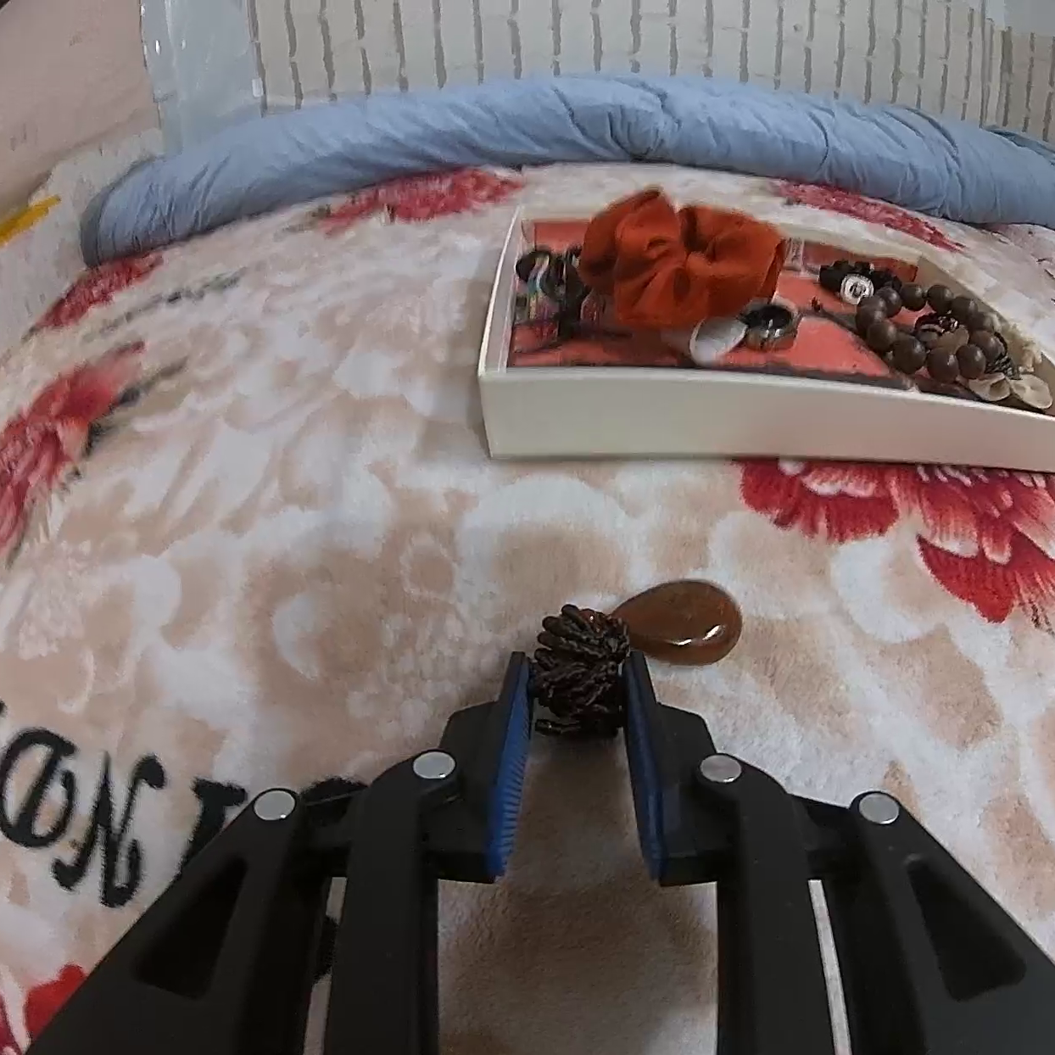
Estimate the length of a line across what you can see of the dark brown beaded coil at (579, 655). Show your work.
Real span ≈ 3.1 cm
Edges: (569, 736), (586, 609)
Apparent span = √((586 − 569)² + (736 − 609)²) = 128 px
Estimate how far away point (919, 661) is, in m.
0.130
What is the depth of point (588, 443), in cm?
17.5
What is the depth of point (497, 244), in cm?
34.2
